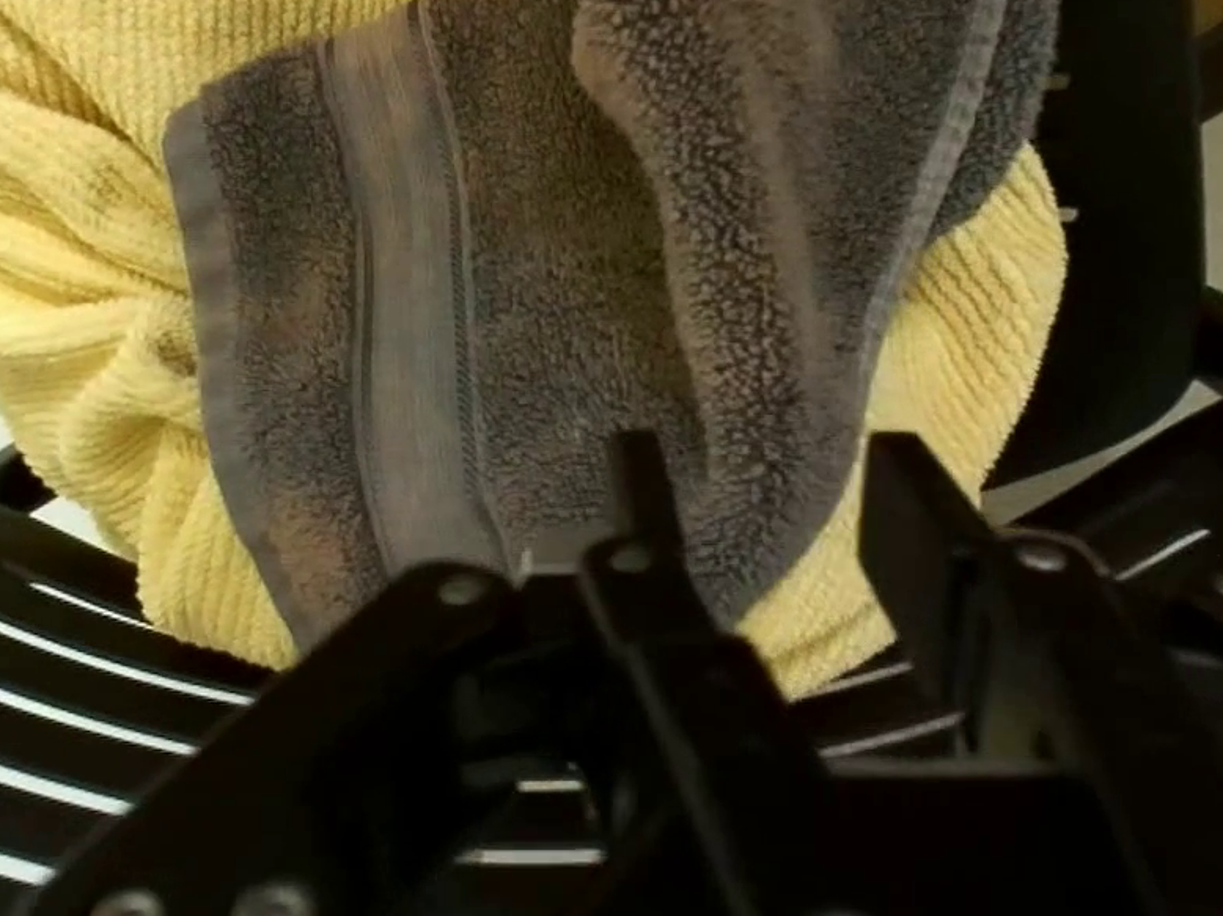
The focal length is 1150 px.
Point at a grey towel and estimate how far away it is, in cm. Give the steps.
Pixel: (566, 203)
Endpoints: (181, 221), (958, 221)
Apparent size = 958 - 181 = 777 px
Real size ≈ 22.7 cm
Depth = focal length * real size / apparent size = 1150 * 22.7 / 777 = 33.6 cm
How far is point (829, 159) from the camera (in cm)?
30.3
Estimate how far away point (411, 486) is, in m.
0.318
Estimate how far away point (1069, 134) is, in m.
0.394
